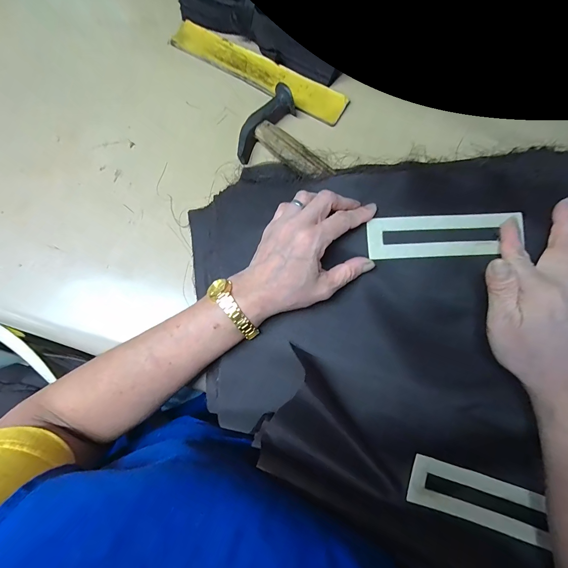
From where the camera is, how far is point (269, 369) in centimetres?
28.2

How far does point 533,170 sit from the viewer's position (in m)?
0.344

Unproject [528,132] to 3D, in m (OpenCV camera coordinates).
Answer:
(0.321, -0.199, 0.371)

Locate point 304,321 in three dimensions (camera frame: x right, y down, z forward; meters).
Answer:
(0.021, 0.038, 0.288)

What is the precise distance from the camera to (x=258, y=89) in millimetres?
396

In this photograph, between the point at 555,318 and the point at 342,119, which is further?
the point at 342,119

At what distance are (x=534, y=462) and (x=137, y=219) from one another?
486 millimetres

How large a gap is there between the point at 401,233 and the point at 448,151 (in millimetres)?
189

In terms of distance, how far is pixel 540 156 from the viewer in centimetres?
35.8

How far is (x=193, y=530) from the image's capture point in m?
0.154

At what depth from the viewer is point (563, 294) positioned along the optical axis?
23.7 cm

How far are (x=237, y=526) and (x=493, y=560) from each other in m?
0.260

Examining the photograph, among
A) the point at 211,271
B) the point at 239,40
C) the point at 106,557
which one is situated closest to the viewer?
the point at 106,557

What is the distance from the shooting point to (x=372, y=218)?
28.5cm

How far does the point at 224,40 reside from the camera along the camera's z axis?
417 millimetres

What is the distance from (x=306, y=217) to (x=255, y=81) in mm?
270

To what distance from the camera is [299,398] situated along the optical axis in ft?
0.761

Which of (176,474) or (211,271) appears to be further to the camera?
(211,271)

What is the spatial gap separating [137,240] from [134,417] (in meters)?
0.213

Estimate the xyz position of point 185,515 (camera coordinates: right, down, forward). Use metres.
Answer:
(-0.055, 0.130, 0.158)

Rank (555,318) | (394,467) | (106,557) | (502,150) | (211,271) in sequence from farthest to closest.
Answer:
(502,150), (211,271), (394,467), (555,318), (106,557)

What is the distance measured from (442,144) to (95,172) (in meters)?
0.463
